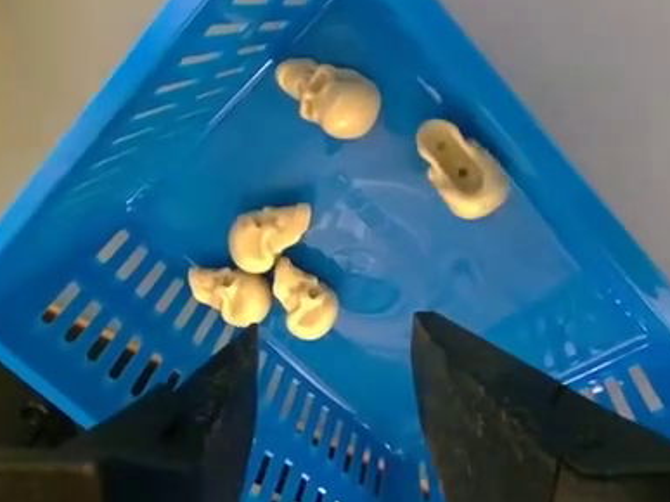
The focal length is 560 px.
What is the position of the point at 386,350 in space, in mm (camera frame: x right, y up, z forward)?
(15, -30, 175)

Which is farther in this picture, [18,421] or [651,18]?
[18,421]

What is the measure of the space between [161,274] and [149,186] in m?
0.026

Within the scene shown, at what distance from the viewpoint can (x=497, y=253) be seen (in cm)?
15.6

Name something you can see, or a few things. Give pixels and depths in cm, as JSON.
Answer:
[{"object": "blue bin", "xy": [525, 272], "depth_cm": 15.8}]

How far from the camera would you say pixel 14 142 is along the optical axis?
0.155 meters

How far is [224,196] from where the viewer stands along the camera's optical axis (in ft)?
0.503

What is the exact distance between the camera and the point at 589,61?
13.2cm

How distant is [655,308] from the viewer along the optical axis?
0.299ft

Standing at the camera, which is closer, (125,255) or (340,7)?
(340,7)

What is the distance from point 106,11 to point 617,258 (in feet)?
0.411

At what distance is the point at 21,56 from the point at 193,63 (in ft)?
0.257

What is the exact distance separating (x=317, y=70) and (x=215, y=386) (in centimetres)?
8.3

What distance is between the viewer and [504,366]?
8.4cm

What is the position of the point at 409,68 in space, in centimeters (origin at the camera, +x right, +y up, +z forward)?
(1.7, 4.3, 13.3)

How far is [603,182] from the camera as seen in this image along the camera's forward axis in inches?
5.78

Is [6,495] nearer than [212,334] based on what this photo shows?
Yes

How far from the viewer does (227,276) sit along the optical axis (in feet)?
0.515
